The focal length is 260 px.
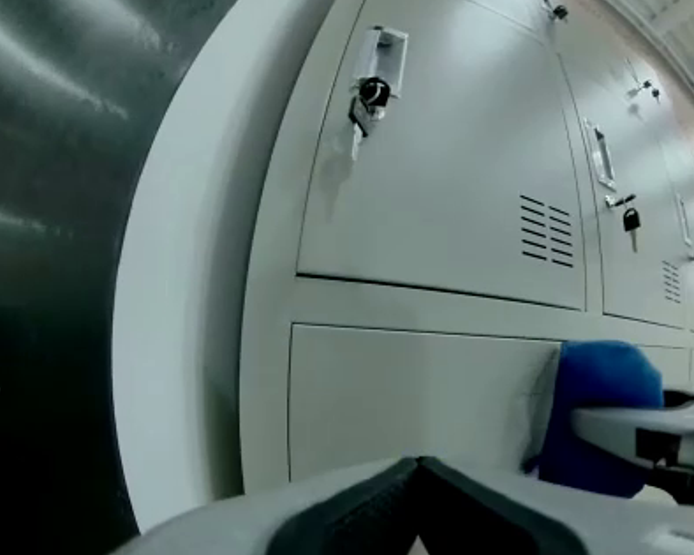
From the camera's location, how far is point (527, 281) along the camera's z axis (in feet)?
0.622

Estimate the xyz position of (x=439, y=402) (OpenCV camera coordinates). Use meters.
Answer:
(0.062, 0.087, 0.163)

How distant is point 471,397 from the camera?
0.540 feet

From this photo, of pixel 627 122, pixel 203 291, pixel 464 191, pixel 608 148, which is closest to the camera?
pixel 203 291

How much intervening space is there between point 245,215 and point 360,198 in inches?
3.16

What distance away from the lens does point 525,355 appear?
17.4cm

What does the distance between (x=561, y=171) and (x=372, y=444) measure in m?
0.320

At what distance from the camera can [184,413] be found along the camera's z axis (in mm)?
156

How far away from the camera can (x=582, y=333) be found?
182mm

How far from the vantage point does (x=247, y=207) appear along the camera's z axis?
0.194 m

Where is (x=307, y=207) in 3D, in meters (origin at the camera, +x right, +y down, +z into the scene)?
(-0.028, -0.048, 0.190)

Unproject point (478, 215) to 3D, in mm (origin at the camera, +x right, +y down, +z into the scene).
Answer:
(103, -54, 199)

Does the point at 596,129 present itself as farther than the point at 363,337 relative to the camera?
Yes

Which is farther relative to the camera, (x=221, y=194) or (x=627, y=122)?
(x=627, y=122)

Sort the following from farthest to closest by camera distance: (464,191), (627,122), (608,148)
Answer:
(627,122) > (608,148) > (464,191)

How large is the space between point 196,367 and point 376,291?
0.423 feet

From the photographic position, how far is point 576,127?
0.247 metres

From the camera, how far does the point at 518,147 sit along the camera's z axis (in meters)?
0.223

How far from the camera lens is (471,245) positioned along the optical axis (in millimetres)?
192

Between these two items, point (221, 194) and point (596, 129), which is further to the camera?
point (596, 129)

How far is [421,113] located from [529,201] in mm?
125

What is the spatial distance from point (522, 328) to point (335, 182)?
0.183 m

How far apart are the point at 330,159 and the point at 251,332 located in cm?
13.3
